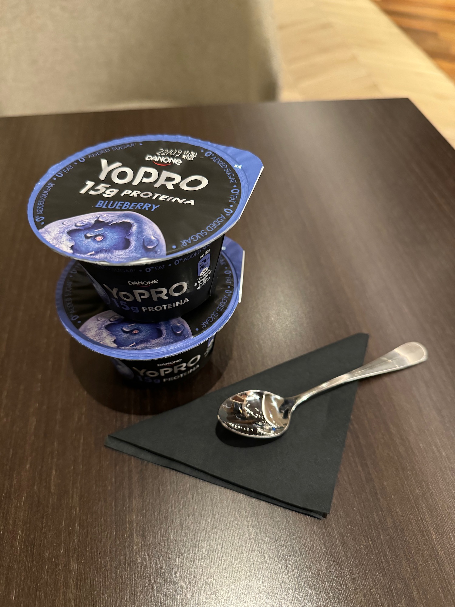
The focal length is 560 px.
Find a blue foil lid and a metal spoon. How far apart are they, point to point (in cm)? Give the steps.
Blue foil lid: at (142, 198), depth ≈ 25.7 cm
Metal spoon: at (279, 409), depth ≈ 29.4 cm
Offset in the image plane ≈ 12.4 cm
Depth offset = 29.4 - 25.7 = 3.7 cm
Total distance = sqrt(offset in the image plane^2 + depth offset^2) = sqrt(12.4^2 + 3.7^2) = 12.9 cm
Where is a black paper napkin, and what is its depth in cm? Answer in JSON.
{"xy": [256, 459], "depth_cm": 27.9}
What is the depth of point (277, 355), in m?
0.33
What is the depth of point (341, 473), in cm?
27.7
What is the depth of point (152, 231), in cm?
24.3
